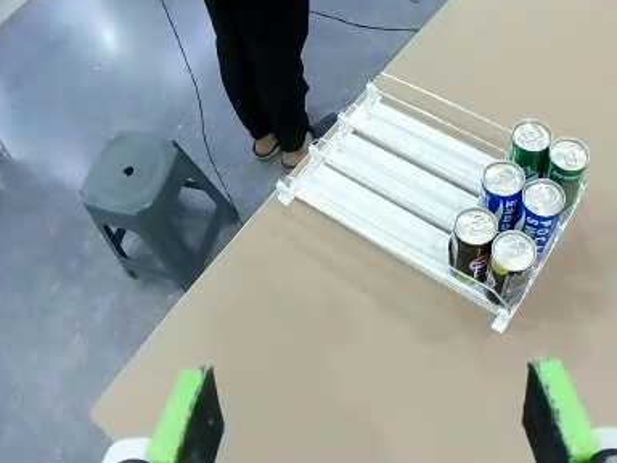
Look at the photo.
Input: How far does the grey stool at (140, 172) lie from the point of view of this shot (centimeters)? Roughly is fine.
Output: 150 cm
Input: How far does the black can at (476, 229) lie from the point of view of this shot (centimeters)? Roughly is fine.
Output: 66 cm
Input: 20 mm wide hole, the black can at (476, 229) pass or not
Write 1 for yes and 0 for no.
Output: 0
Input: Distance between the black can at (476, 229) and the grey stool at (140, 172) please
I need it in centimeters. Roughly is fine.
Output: 114 cm
